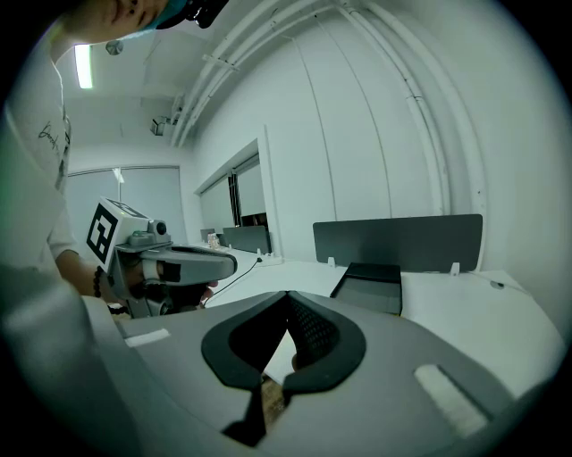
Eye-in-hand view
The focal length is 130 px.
- Along the viewing direction, how far away is the point at (332, 288)?
(a) 0.8 m
(b) 0.3 m
(c) 0.5 m
(d) 0.2 m
- c
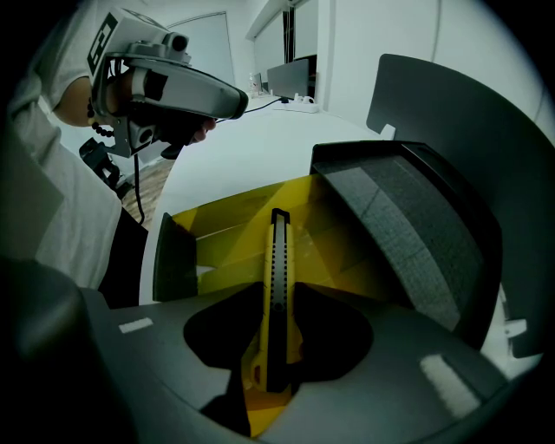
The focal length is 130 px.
- Along the viewing direction, how far away is the point at (221, 133)?
(a) 0.2 m
(b) 0.4 m
- b
